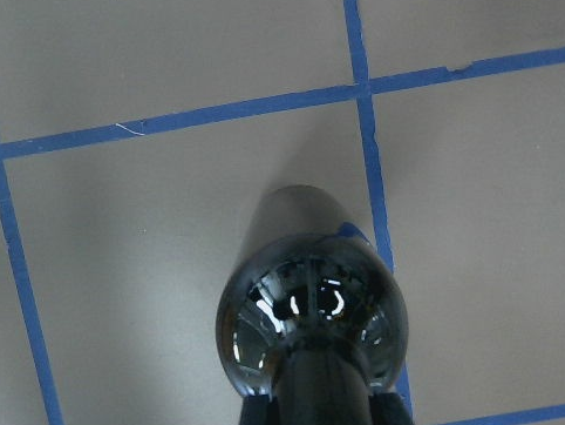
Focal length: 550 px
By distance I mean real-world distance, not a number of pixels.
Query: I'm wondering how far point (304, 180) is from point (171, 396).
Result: Just about 6.9 in.
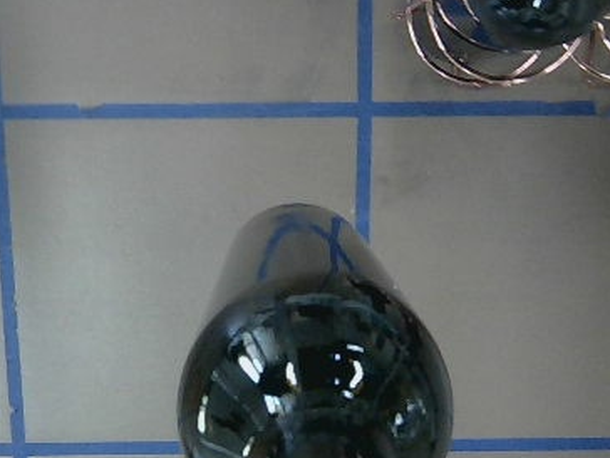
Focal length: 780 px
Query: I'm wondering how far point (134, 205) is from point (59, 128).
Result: Just about 2.8 in.
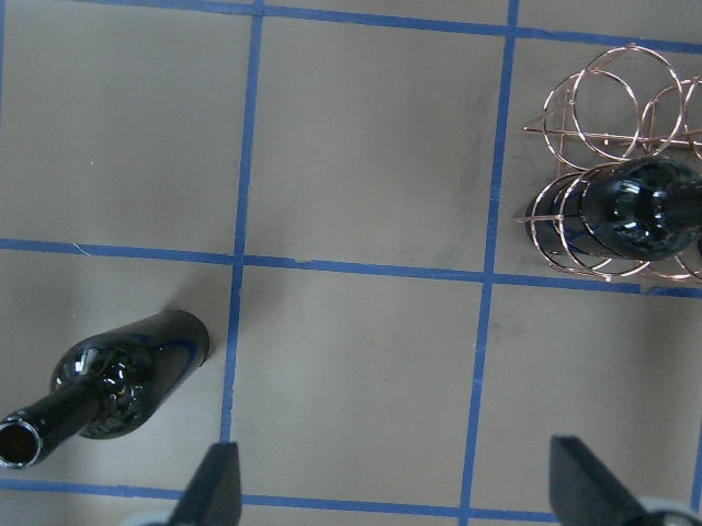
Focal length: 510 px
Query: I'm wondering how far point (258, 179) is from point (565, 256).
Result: Just about 12.2 in.
